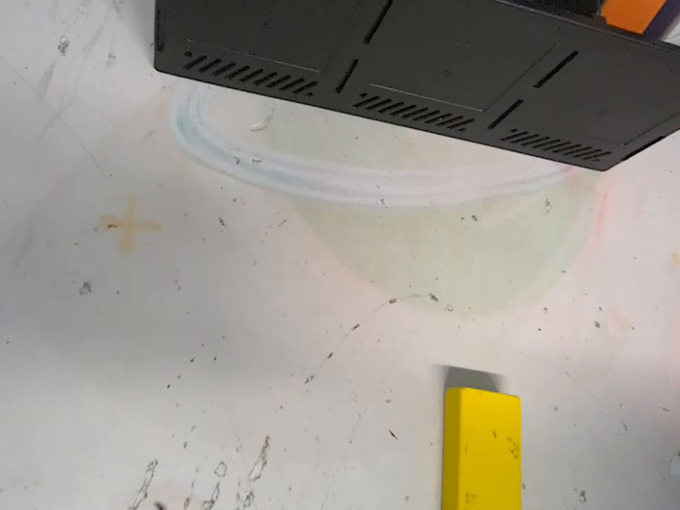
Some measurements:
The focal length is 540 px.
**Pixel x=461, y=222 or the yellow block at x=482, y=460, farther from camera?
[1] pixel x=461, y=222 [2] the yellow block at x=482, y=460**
1

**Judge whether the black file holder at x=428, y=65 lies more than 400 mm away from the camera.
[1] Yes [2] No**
2

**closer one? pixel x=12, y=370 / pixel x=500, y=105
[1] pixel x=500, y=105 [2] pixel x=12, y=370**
2

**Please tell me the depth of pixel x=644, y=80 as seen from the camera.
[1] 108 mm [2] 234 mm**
2

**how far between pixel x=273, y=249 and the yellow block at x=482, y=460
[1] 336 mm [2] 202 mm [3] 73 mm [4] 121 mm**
4

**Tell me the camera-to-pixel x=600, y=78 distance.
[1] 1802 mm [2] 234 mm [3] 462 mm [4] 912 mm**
2

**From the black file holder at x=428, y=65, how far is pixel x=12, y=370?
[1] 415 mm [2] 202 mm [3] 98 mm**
2

